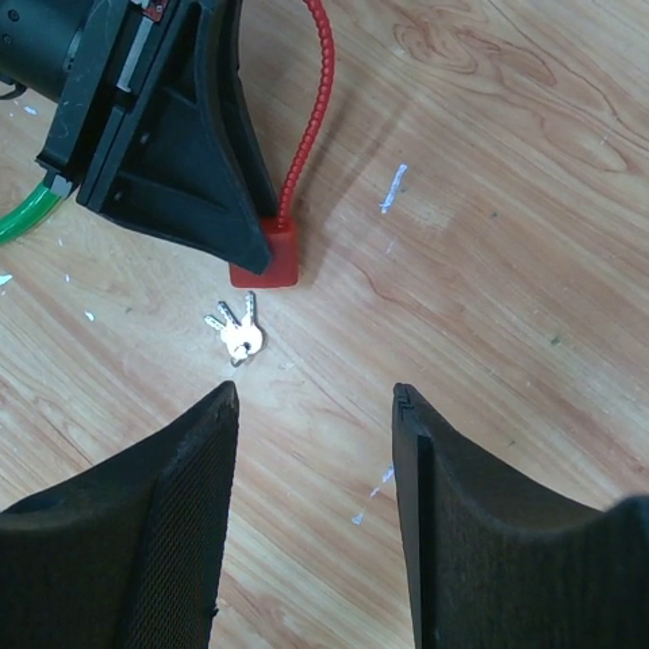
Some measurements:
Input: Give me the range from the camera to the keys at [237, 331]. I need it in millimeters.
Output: 312 millimeters.
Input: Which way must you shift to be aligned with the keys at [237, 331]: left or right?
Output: Left.
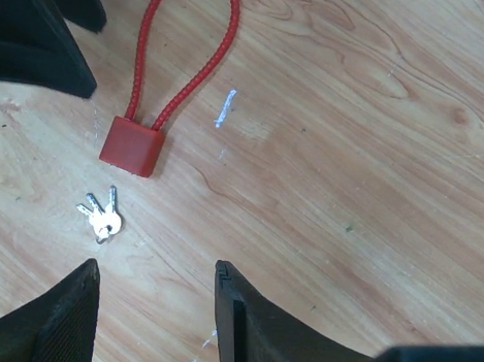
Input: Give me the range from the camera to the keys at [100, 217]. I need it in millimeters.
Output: 308 millimeters.
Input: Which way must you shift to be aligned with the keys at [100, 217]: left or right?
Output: Left.
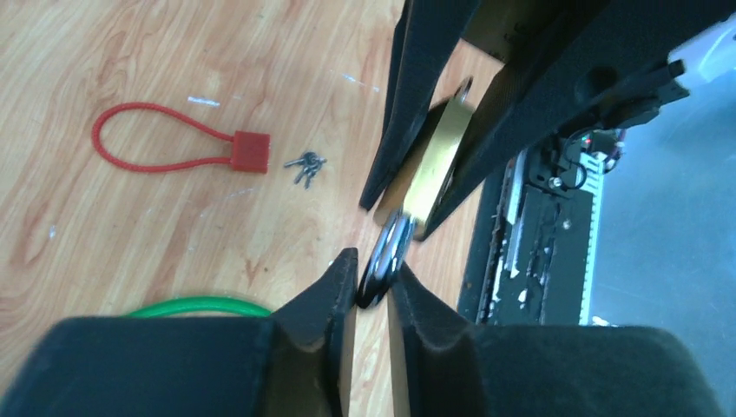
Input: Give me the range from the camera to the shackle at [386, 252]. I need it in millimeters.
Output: 115 millimeters.
